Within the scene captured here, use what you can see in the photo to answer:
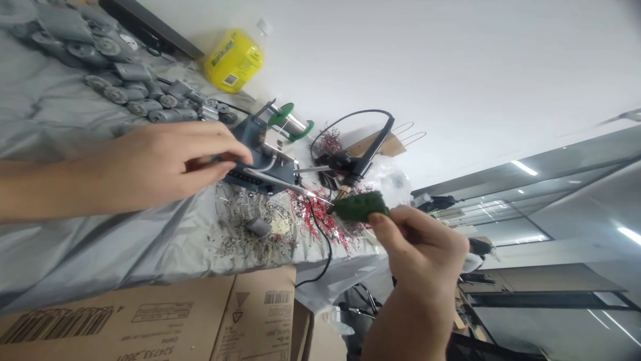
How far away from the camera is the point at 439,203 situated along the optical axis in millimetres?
1794

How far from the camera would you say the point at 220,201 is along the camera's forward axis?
226 millimetres

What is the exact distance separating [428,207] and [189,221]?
6.823 ft

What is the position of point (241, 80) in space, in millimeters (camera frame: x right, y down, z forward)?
(-197, -328, 387)

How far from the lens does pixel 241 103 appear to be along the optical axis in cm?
42.8

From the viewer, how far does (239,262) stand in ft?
0.660

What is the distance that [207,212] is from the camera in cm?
20.2

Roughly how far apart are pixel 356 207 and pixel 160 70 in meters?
0.439

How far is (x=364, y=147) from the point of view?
74.3 centimetres

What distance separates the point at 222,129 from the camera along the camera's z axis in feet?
0.487

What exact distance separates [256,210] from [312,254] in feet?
0.502

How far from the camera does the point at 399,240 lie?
16.8cm

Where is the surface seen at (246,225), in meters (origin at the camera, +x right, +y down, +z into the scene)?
(-0.109, 0.087, 0.236)

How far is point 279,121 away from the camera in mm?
318

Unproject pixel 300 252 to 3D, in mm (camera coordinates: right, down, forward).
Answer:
(-36, 162, 290)

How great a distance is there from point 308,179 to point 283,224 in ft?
0.728

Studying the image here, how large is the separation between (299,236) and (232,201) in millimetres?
151
